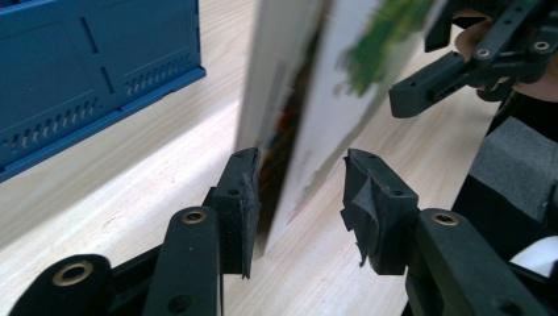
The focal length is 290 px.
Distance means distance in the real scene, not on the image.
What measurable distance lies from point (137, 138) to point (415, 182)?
231mm

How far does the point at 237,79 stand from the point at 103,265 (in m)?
0.237

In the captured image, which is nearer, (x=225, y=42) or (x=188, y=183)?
(x=188, y=183)

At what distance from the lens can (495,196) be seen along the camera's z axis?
32.8cm

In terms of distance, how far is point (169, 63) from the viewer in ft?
0.775

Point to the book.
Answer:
(309, 99)

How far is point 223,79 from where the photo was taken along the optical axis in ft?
0.892

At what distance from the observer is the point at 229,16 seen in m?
0.329

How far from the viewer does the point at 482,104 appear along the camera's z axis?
32.2cm

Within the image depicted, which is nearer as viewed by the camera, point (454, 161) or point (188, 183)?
point (188, 183)

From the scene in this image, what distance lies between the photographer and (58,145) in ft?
0.656

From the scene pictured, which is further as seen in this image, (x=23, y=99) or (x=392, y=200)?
(x=23, y=99)

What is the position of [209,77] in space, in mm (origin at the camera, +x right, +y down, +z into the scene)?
(-65, -77, 270)

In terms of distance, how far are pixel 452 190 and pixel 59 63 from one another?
1.003ft

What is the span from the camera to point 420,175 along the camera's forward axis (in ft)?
0.823

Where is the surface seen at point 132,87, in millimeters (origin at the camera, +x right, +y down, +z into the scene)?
(-115, -55, 223)

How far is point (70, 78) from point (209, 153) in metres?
0.102

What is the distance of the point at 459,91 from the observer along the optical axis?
1.076ft
